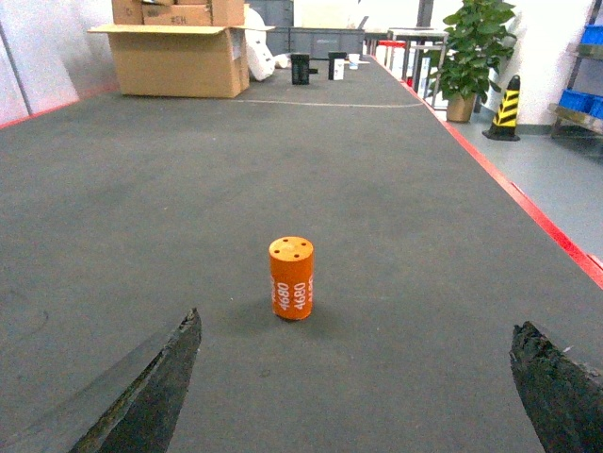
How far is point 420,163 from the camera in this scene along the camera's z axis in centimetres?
87.2

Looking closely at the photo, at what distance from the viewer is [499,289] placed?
0.466m

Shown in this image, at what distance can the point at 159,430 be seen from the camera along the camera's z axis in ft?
0.262

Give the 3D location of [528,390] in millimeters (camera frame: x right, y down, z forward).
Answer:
(53, 38, 90)

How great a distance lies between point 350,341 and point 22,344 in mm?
334

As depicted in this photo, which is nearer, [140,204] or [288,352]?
[288,352]

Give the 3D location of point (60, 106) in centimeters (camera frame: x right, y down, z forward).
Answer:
(-90.3, -46.7, 134.9)

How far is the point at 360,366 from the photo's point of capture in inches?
14.13

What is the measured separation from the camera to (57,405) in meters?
0.320

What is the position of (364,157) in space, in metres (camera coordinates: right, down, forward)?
(0.134, -0.187, 0.904)

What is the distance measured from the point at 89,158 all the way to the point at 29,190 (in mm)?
189

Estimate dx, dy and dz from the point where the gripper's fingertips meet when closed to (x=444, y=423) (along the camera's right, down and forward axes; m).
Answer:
(0.105, 0.136, 0.211)

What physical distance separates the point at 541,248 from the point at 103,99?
1.560 m

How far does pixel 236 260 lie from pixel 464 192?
47.4 cm

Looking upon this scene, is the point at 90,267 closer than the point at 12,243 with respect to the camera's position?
Yes

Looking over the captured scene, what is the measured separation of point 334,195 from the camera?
2.319 feet

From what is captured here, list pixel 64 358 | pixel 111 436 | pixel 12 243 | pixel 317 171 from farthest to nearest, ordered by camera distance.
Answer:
pixel 317 171, pixel 12 243, pixel 64 358, pixel 111 436

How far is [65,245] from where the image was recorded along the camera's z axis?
21.10 inches

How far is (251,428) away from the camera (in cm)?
30.5

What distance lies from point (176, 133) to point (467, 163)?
77.5cm

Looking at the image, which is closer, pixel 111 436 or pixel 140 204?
pixel 111 436

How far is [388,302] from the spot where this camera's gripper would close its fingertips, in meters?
0.352

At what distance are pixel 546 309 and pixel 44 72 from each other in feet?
5.205

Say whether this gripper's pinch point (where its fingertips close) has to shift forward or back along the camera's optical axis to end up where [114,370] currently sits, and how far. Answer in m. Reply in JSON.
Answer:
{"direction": "back", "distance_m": 0.029}

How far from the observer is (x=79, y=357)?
14.30 inches

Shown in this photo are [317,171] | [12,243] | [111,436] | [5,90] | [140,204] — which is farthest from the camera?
[5,90]

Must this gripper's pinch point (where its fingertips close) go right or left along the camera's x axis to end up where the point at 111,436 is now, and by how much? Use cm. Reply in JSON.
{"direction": "left", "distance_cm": 4.2}
